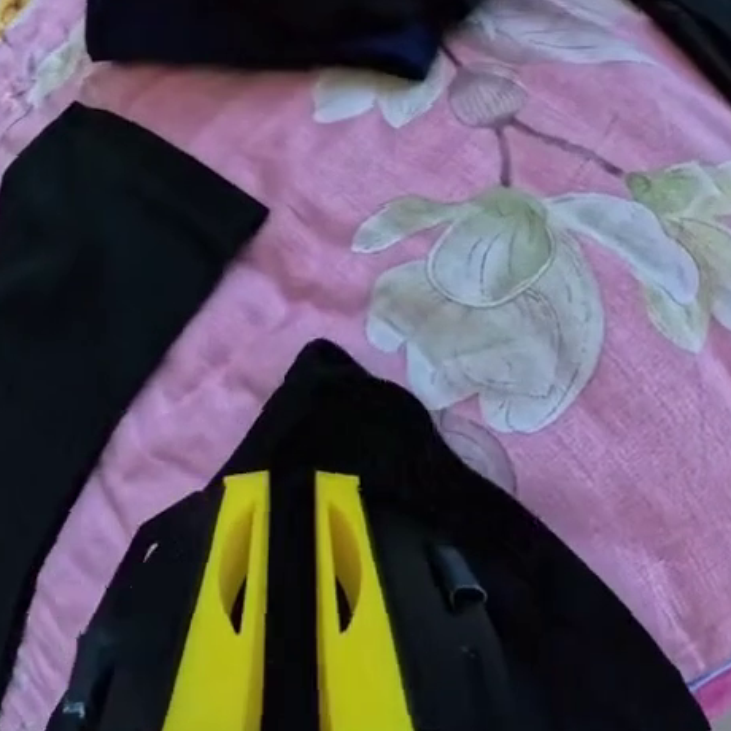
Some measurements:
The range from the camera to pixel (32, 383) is 217 mm.
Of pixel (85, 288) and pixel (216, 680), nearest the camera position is pixel (216, 680).
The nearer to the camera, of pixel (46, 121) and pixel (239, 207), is pixel (239, 207).
